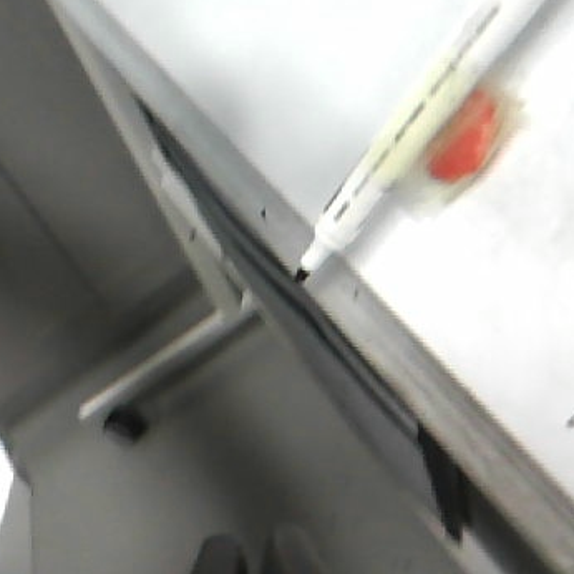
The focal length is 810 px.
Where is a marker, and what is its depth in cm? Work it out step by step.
Position in the image: (491, 29)
Endpoints: (395, 112), (431, 141)
Apparent span = √((431 - 395)² + (141 - 112)²) = 46 px
Physical span ≈ 1.4 cm
Distance = focal length · physical span / apparent span = 810 · 1.4 / 46 = 24.7 cm
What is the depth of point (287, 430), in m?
1.339
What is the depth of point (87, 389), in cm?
150.0
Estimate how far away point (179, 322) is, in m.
1.475
